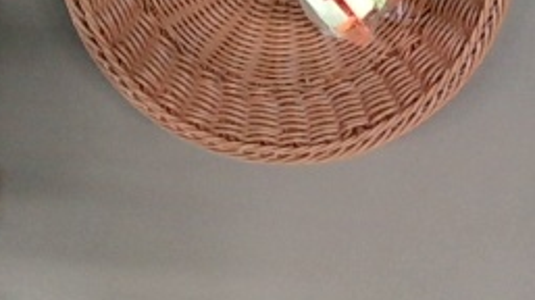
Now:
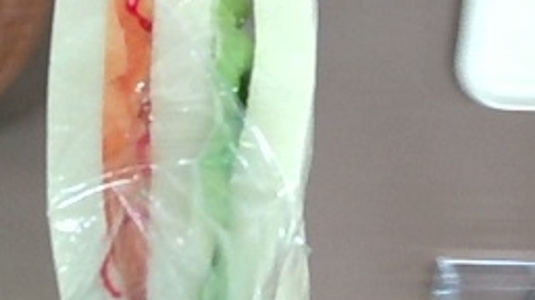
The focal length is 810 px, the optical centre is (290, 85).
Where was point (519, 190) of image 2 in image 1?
out of view
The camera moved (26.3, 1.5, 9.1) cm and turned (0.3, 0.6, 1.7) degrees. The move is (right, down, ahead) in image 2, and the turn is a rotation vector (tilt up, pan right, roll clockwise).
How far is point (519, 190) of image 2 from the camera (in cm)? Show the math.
Same point in image 1: out of view, so can't triangulate
Depth by eye ≈ 55.9 cm
